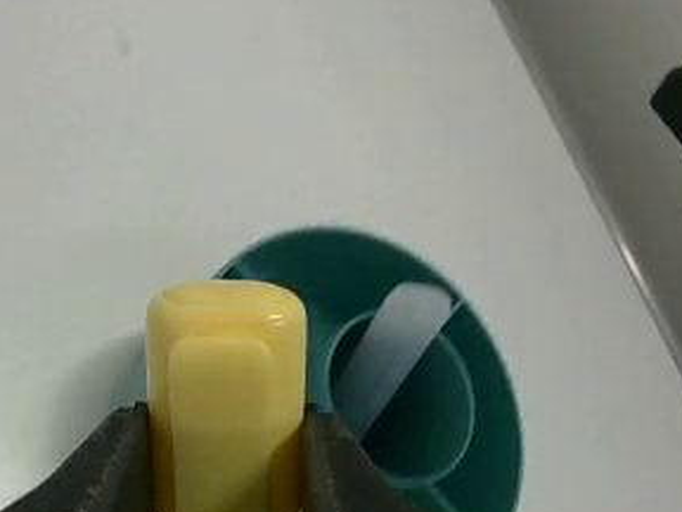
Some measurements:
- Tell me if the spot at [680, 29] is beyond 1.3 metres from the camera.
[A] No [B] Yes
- [A]
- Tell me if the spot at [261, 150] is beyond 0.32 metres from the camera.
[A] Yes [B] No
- [A]
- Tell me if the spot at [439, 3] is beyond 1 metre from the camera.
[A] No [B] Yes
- [A]
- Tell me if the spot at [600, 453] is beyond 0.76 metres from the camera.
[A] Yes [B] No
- [B]
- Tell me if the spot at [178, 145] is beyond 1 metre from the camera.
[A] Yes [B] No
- [B]
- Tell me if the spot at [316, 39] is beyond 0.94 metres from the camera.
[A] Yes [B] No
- [B]
